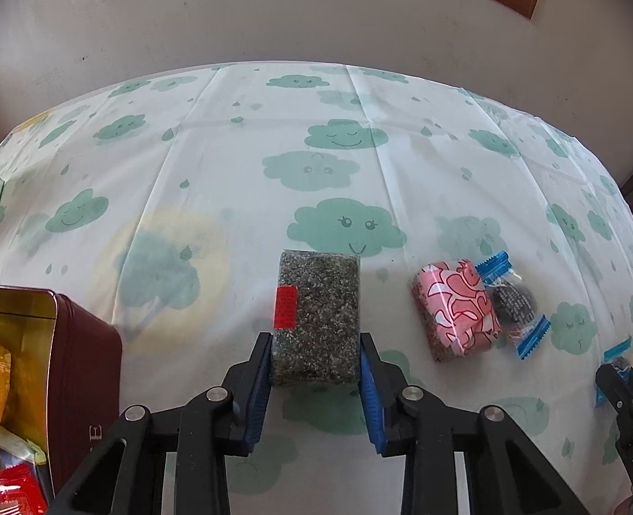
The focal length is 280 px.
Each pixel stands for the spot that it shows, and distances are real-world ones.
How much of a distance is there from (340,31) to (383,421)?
103.6 centimetres

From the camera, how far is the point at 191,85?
267 mm

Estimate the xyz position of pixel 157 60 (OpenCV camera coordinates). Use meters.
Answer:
(-0.590, -0.748, 0.731)

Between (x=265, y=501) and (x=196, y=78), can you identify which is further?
(x=196, y=78)

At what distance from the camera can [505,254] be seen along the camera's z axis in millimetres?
154

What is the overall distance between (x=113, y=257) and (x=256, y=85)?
0.765 feet

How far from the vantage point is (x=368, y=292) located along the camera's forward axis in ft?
0.48

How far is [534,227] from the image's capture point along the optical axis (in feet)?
0.61

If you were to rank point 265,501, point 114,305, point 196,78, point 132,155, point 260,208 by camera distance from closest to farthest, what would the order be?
point 265,501 → point 114,305 → point 260,208 → point 132,155 → point 196,78

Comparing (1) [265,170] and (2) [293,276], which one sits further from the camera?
(1) [265,170]

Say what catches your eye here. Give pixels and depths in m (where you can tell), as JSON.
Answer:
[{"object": "speckled grey snack block", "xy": [317, 315], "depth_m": 0.108}, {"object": "pink patterned sweet", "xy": [456, 308], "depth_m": 0.118}, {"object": "cloud-print tablecloth", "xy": [236, 152], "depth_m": 0.198}, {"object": "blue-ended wrapper", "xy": [512, 305], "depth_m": 0.128}, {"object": "red toffee tin", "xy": [72, 370]}]

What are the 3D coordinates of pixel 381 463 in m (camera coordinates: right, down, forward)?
(0.030, 0.094, 0.101)

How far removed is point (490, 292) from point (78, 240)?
27.5 cm

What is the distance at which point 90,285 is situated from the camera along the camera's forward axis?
5.27 inches

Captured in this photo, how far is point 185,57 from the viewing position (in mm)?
745

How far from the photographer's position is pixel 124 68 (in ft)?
2.37

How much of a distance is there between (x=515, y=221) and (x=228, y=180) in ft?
0.74

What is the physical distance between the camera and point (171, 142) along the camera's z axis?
20.5 cm
